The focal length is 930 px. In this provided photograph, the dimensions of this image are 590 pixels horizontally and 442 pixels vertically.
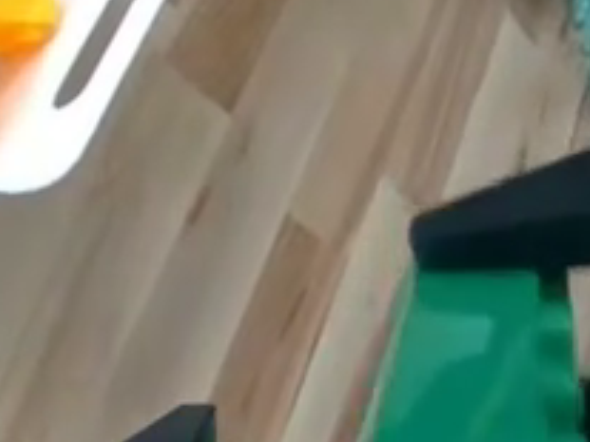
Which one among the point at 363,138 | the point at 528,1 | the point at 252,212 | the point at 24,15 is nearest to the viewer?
the point at 24,15

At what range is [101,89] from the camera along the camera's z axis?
0.258m

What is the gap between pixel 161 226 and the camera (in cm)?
36.3

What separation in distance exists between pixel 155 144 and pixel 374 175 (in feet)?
0.411

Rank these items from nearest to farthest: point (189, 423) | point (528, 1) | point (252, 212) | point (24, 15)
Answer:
point (189, 423)
point (24, 15)
point (252, 212)
point (528, 1)

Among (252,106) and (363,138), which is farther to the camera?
(363,138)

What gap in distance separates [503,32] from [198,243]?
0.251 meters

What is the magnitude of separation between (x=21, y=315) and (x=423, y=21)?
26.4cm

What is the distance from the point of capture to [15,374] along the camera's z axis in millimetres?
317

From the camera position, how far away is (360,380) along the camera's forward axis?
1.417ft

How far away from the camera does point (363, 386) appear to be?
43.2cm

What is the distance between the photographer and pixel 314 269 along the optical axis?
1.369ft

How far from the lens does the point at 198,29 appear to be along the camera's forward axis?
0.385 m

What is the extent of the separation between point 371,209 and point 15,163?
22.0cm

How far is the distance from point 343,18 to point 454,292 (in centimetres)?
32.4

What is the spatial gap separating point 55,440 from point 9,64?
5.09 inches

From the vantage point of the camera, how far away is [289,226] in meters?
0.409

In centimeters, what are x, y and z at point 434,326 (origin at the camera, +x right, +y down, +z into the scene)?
(1.9, 1.5, 12.6)

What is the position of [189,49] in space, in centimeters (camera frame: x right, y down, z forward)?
(-4.2, -6.8, 38.0)

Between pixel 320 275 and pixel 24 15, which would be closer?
pixel 24 15

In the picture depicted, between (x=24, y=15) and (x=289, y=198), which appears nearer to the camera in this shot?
(x=24, y=15)

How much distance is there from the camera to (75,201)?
0.340m

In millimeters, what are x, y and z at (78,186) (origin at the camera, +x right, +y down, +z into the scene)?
(-78, -12, 340)
